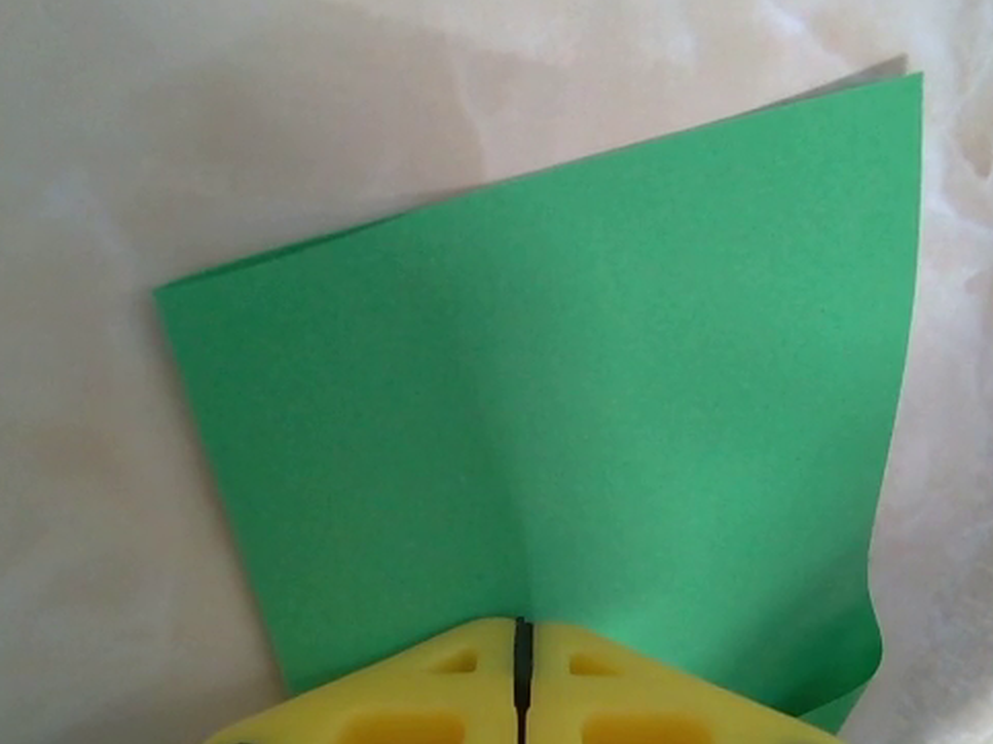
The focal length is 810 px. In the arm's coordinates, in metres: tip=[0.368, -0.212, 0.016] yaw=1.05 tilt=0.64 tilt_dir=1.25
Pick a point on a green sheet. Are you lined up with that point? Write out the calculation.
Green sheet: pixel (586, 391)
Where the gripper would land if lowered vertically: (513, 654)
Gap right in the picture ≈ 0.010 m
Gap up in the picture ≈ 0.031 m
Picture right, in the arm's axes = (cos(yaw), sin(yaw)) = (cos(1.05), sin(1.05)) = (0.498, 0.867)
Picture up, in the arm's axes = (-sin(yaw), cos(yaw)) = (-0.867, 0.498)
Move = gap right × picture right + gap up × picture up = 0.010 × (0.498, 0.867) + 0.031 × (-0.867, 0.498) = (-0.022, 0.024) m
Target = tip + move = (0.368, -0.212) + (-0.022, 0.024) = (0.346, -0.188) m
Distance to move = √((-0.022)² + 0.024²) = 0.033 m
Lined up (within 0.02 m)? 0.033 ≥ 0.02, so no
